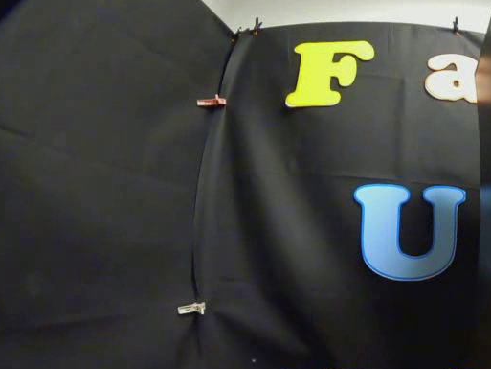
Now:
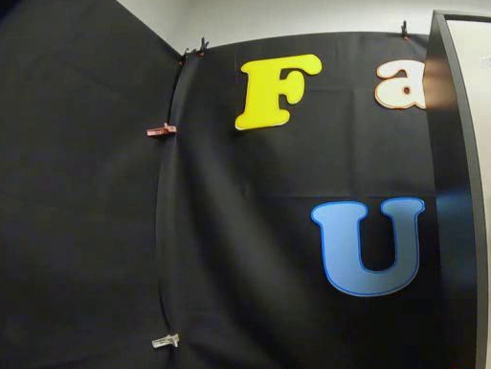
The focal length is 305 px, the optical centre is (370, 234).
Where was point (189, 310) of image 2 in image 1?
[219, 278]
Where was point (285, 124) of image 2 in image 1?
[335, 105]
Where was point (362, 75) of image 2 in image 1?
[413, 65]
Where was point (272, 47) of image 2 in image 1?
[325, 31]
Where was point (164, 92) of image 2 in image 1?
[216, 65]
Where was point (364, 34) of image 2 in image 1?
[416, 27]
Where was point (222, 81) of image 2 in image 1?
[274, 60]
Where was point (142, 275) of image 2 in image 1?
[177, 241]
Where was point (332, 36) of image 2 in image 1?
[385, 26]
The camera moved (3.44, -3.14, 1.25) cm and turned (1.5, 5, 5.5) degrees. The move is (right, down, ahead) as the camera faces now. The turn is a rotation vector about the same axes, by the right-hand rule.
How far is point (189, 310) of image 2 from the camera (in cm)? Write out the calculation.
Match in image 1: (219, 278)
Lens distortion: too large to triangulate
Estimated depth ≈ 75.2 cm
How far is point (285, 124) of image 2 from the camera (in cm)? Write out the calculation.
Match in image 1: (335, 105)
Lens distortion: too large to triangulate
Estimated depth ≈ 81.8 cm
